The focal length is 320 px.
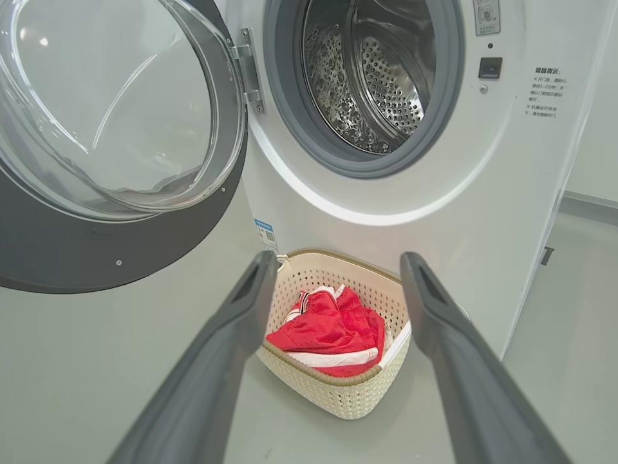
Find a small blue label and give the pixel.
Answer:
[264, 232]

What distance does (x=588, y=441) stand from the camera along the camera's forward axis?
399 mm

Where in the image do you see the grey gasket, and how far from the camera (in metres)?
[450,96], 0.395 metres

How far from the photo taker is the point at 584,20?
27.3 centimetres

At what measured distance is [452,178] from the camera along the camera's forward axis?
1.423 ft

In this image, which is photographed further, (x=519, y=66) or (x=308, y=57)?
(x=308, y=57)

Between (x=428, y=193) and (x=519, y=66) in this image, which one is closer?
(x=519, y=66)

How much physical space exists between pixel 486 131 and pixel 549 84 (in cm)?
8.0

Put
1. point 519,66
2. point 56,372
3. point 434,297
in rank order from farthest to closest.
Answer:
1. point 56,372
2. point 519,66
3. point 434,297

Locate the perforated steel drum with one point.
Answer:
(365, 84)

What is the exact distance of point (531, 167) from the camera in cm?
35.1

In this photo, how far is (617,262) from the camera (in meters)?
0.705

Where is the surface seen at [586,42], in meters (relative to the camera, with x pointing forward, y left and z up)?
(0.278, -0.254, 0.175)

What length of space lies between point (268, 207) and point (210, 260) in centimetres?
33.5

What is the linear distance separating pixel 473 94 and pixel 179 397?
0.433 metres

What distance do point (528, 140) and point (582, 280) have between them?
1.802 ft

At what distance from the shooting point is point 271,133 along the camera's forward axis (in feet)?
2.067

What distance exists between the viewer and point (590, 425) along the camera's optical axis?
1.371ft

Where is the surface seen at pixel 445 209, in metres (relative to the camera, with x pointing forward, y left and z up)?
(0.442, -0.193, 0.032)

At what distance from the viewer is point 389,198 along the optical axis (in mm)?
518
